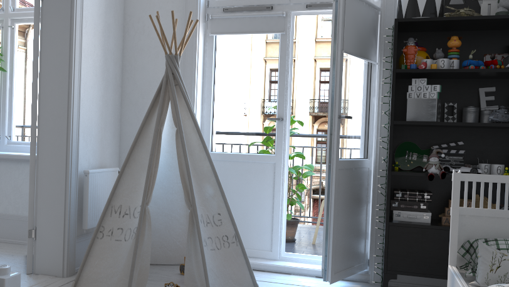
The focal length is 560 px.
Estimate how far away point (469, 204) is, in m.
3.33
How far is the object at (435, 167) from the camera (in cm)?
323.2
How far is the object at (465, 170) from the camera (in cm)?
329.3
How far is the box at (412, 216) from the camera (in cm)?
345.3
